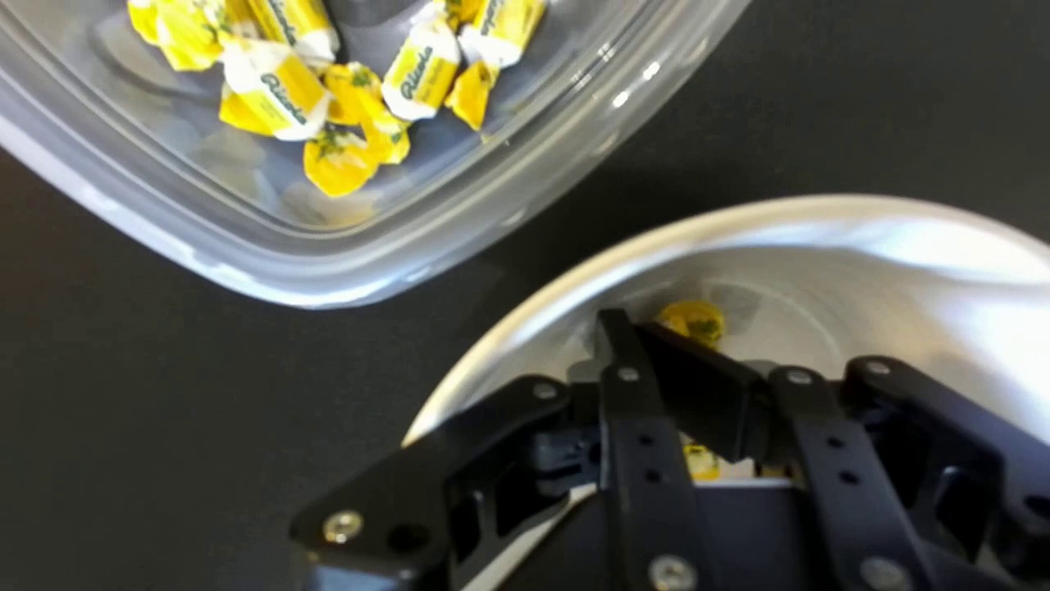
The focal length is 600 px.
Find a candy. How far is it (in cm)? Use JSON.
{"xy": [282, 93], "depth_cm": 14.4}
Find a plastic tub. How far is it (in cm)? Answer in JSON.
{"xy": [198, 185], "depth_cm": 12.8}
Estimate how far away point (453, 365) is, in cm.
19.2
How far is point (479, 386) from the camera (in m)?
0.130
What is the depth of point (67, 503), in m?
0.205
